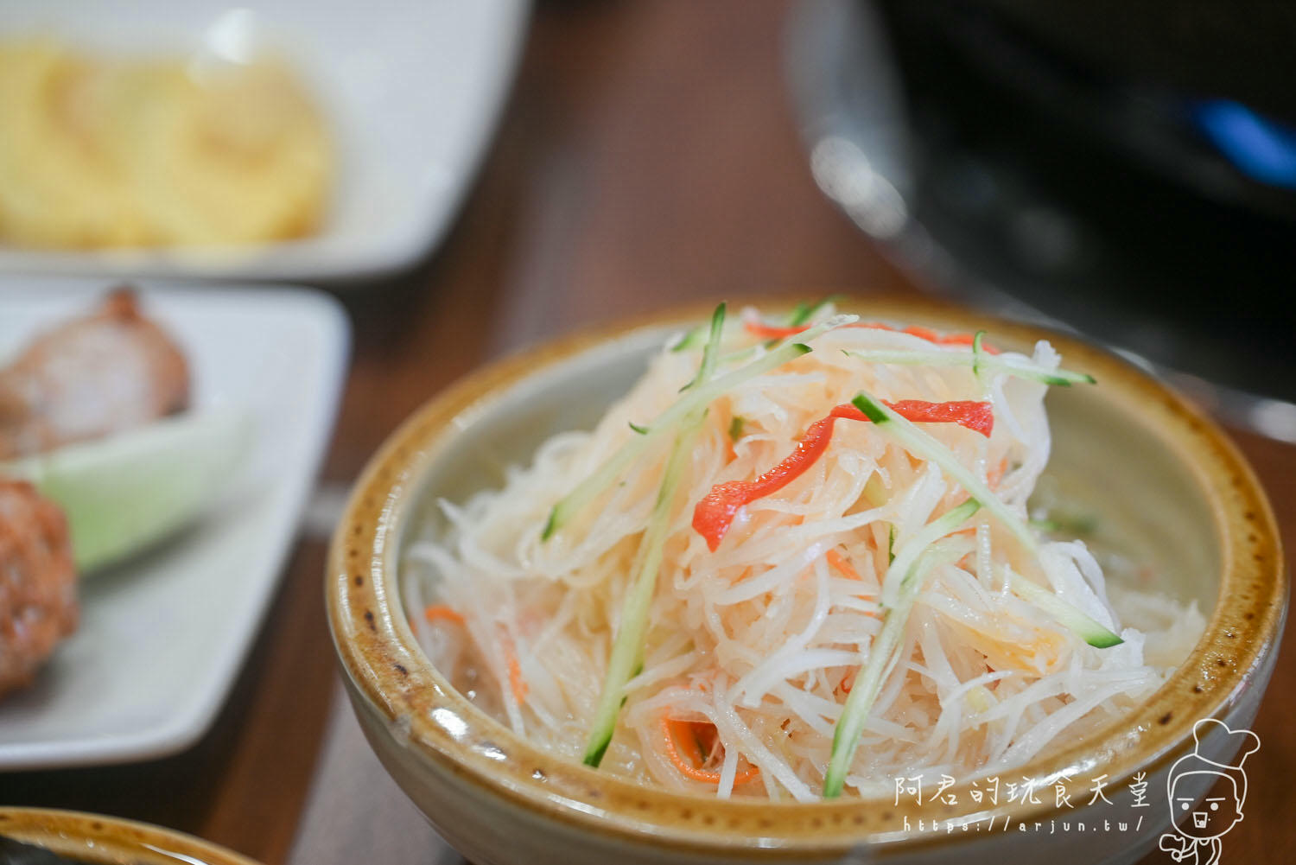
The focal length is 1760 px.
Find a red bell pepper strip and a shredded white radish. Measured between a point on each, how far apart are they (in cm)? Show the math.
Red bell pepper strip: at (813, 449), depth ≈ 25.3 cm
Shredded white radish: at (792, 584), depth ≈ 24.7 cm
Difference in the image plane ≈ 1.9 cm
Depth difference = 25.3 − 24.7 = 0.6 cm
Straight-line distance = √(difference in the image plane² + depth difference²) = √(1.9² + 0.6²) = 2.0 cm
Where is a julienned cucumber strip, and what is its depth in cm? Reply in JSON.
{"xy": [639, 602], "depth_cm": 25.4}
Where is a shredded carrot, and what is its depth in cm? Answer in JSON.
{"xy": [695, 751], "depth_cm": 25.0}
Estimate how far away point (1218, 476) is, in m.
0.26
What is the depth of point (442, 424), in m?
0.29
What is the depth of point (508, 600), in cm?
27.6
